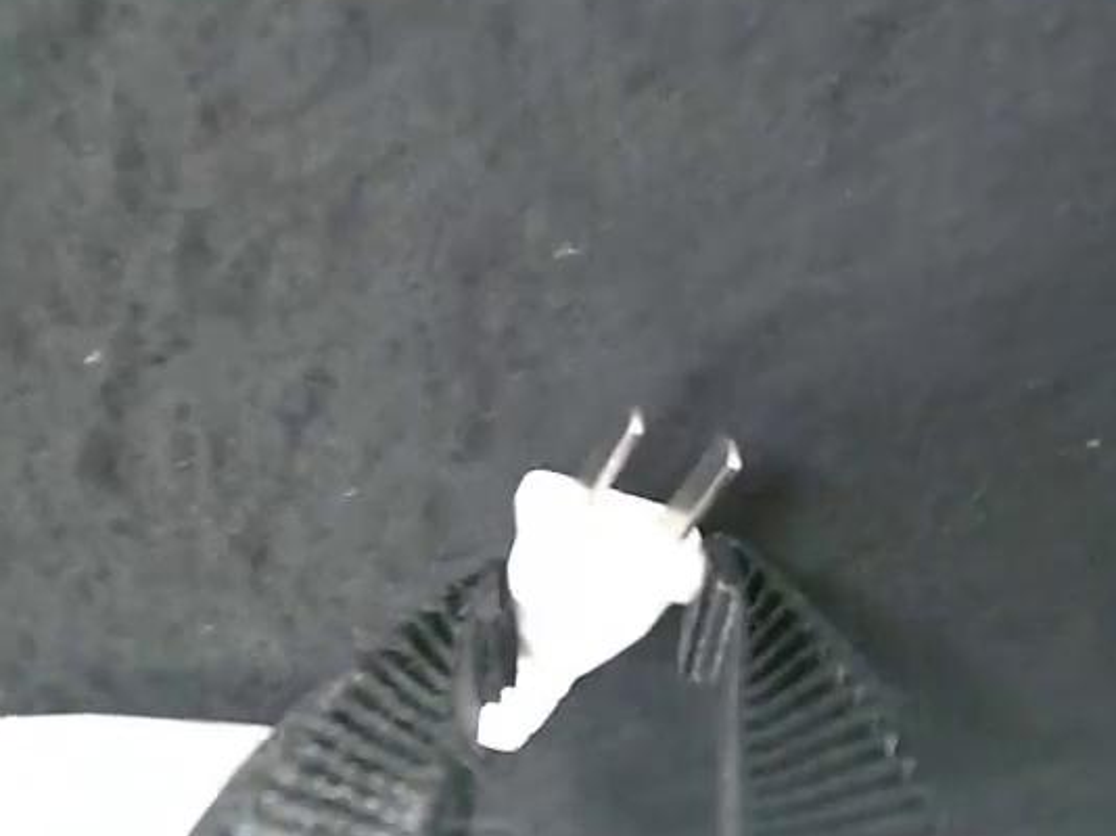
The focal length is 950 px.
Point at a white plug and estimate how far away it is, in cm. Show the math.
Position in the image: (594, 552)
Edges: (515, 525), (622, 650)
Size in the image = √((622 - 515)² + (650 - 525)²) = 165 px
True size ≈ 2.0 cm
Distance = focal length × true size / size in the image = 950 × 2.0 / 165 = 11.5 cm
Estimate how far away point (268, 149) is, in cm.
12.4
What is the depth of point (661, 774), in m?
0.131
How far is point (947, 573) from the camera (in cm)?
12.2
